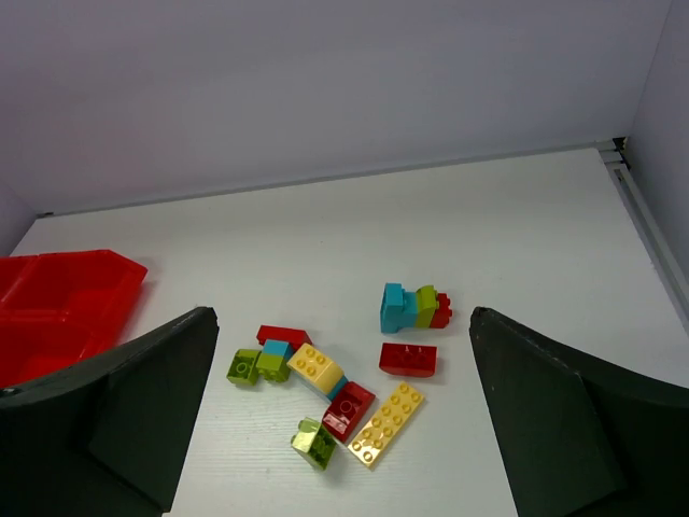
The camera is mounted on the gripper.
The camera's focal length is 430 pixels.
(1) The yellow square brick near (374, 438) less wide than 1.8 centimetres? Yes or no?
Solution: No.
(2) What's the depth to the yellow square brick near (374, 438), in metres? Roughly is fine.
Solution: About 0.44 metres.
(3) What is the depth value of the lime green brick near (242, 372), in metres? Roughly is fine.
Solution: About 0.52 metres.
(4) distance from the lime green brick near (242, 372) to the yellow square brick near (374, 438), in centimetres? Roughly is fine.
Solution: About 18 centimetres.
